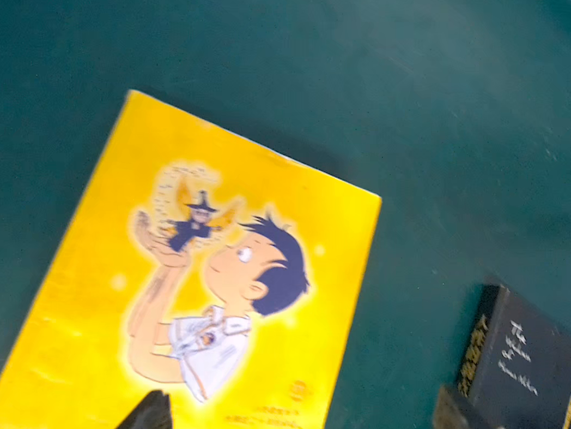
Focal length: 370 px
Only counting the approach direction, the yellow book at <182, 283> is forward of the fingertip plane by 0.077 m.
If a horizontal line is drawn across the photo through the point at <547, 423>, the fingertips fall above it.
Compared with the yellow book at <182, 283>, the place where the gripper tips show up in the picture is lower.
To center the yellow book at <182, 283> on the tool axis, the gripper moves 0.061 m left and 0.044 m down.
